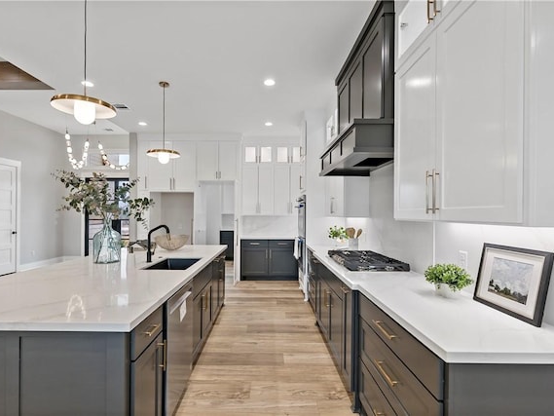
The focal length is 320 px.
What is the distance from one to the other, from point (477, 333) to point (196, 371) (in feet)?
7.34

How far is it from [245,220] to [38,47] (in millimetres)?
4623

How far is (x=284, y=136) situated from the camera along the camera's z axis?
6585mm

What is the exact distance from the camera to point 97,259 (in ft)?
8.57

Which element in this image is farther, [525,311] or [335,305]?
[335,305]

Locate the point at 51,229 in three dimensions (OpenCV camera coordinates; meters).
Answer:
(-5.19, 0.49, 7.29)

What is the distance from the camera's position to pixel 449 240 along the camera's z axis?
2019 millimetres

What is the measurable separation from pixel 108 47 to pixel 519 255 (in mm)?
3489

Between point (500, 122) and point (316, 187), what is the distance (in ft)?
12.3

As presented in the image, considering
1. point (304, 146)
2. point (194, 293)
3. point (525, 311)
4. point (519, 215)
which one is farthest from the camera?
point (304, 146)

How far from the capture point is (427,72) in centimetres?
171

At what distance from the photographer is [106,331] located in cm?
130

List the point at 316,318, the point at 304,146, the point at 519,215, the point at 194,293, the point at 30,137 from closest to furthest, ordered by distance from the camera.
the point at 519,215 → the point at 194,293 → the point at 316,318 → the point at 304,146 → the point at 30,137

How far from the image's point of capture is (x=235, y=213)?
6.30 meters

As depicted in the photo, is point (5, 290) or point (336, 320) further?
point (336, 320)

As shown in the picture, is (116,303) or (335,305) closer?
(116,303)

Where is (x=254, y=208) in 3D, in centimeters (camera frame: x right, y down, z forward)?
(-46, 0, 654)

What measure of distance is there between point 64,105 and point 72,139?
656 centimetres

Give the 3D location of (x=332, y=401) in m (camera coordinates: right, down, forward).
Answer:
(0.39, 1.38, 2.32)

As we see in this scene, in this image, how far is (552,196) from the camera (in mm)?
1089

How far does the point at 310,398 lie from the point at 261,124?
4.47 meters

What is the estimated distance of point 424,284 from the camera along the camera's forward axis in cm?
204

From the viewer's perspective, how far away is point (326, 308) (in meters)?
3.11
